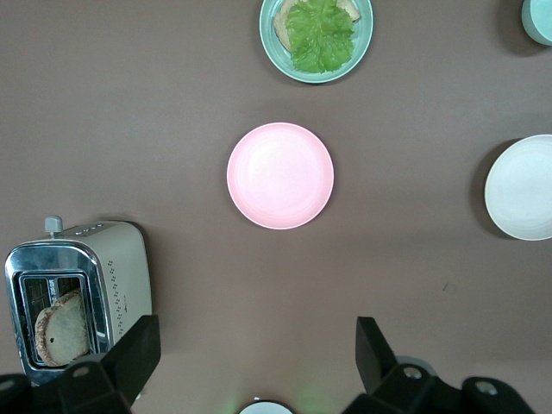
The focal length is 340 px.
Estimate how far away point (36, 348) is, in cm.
47.5
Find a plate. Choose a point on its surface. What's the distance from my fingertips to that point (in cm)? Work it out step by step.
Where the fingertips would meet: at (257, 337), depth ≈ 16.4 cm
Plate: at (280, 168), depth ≈ 64.0 cm
Forward = object depth - fingertip depth = 64.0 - 16.4 = 47.6 cm
Right of the fingertips ≈ 1.4 cm
Down from the fingertips ≈ -14.3 cm
Total distance = √(forward² + right² + down²) = √(47.6² + 1.4² + (-14.3)²) = 49.7 cm
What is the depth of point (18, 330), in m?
0.523
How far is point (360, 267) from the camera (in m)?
0.669
